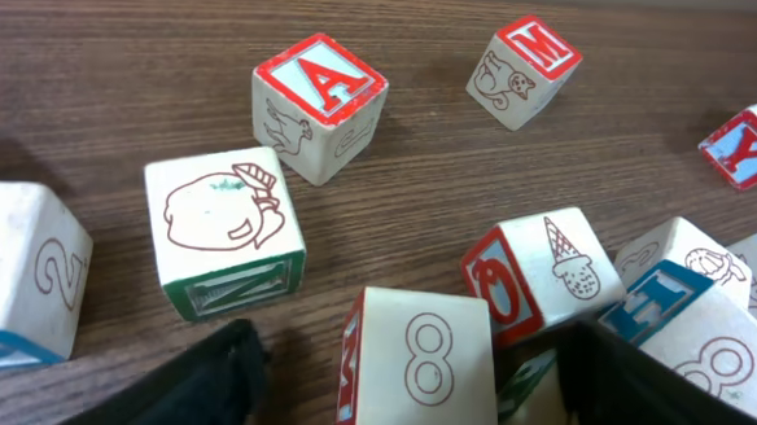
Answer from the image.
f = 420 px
<question>In image terms, which way, left or right, should the gripper shift to go from the plain-faced cube located at x=47, y=242 over to the lettered cube located at x=320, y=90?
a) left
b) right</question>
<answer>b) right</answer>
<question>If the image were flipped only top to bottom, which side of the lettered cube located at x=320, y=90 would the plain-faced cube located at x=47, y=242 be on, right or left?
a) left
b) right</question>
<answer>a) left</answer>
